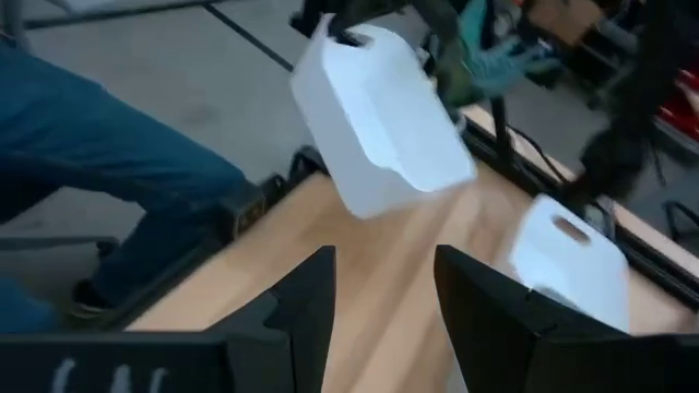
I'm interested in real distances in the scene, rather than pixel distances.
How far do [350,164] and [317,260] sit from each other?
0.872 ft

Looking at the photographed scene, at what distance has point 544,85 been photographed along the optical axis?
330.1 centimetres

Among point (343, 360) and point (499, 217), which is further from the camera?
point (499, 217)

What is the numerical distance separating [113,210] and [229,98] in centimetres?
81.0

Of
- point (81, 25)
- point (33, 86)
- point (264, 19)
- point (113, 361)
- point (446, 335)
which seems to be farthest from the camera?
point (264, 19)

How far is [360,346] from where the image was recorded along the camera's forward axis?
0.35m

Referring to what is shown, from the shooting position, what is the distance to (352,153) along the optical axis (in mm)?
348

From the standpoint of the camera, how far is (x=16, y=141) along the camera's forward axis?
0.53 m

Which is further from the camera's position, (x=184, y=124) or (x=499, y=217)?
(x=184, y=124)

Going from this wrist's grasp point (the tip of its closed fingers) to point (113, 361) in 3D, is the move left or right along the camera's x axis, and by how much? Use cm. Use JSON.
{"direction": "left", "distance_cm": 3.5}

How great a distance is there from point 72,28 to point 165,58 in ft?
1.33

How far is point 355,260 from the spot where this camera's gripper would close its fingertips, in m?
0.30

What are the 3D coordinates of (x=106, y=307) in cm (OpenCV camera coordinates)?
(-61.0, 27.1, 87.1)

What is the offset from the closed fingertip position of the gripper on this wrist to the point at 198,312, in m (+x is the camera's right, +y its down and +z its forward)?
(-0.146, 0.083, 0.202)

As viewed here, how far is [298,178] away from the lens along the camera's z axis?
0.46 metres

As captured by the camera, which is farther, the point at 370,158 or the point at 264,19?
the point at 264,19

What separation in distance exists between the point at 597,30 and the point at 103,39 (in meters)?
3.97

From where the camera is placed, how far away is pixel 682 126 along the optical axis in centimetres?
280.1

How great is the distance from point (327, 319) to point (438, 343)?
0.33 metres

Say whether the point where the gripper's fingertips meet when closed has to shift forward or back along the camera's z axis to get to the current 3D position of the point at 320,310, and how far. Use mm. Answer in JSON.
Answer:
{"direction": "back", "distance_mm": 32}

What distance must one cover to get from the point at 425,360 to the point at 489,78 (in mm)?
361

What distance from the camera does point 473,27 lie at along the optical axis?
506 millimetres

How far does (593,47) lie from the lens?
3.46m

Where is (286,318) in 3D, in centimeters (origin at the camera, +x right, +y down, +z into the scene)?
(-1.1, 2.1, 6.2)

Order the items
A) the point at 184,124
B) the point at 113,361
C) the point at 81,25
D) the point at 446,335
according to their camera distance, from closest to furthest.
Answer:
the point at 113,361, the point at 446,335, the point at 184,124, the point at 81,25

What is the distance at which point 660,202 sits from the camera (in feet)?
7.79

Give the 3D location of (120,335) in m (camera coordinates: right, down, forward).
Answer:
(-0.023, 0.014, 0.035)
